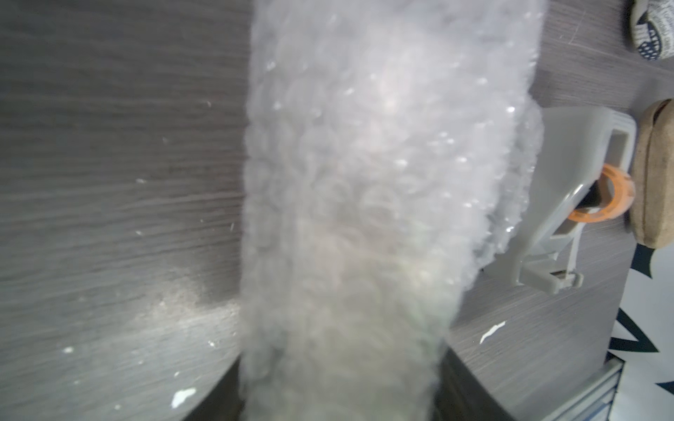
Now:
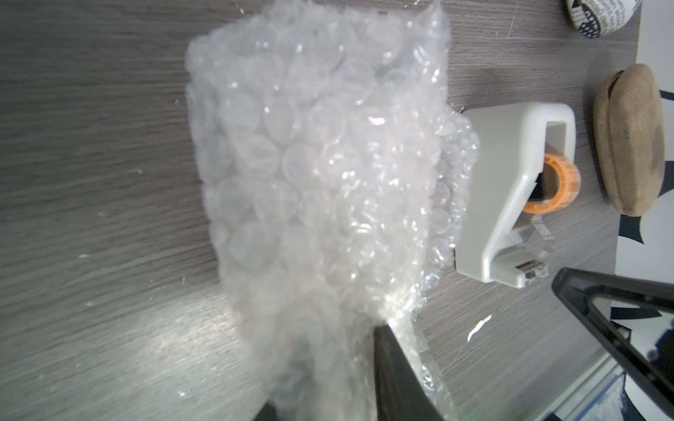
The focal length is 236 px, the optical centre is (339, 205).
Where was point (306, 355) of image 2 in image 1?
moved
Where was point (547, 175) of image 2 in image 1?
[601, 184]
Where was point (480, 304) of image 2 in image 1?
[497, 309]
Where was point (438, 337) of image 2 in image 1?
[455, 333]
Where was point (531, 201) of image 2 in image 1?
[579, 208]
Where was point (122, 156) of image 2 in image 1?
[195, 84]
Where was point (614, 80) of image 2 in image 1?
[661, 107]
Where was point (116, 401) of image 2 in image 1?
[148, 338]
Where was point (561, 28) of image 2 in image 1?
[619, 45]
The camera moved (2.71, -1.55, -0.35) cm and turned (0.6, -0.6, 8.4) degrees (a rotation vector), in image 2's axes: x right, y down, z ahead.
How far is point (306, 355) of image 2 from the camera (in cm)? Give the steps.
Match in image 1: it moved, so can't triangulate
Depth by eye ≈ 7.3 cm
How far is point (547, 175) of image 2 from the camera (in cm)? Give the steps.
Match in image 1: (601, 184)
Lens distortion: small
Without the rotation = (601, 184) rotated by (-0.6, 0.6, -8.4) degrees = (600, 148)
Shift in x = 600 - 547 = 53 px
Pixels from centre = 600 - 339 = 261 px
Depth = (focal length * move right - pixels from centre * move ahead) / shift = (236 * 2.71 - 261 * (-0.35)) / 53 = (639.56 - (-91.35)) / 53 = 730.91 / 53 = 13.8 cm
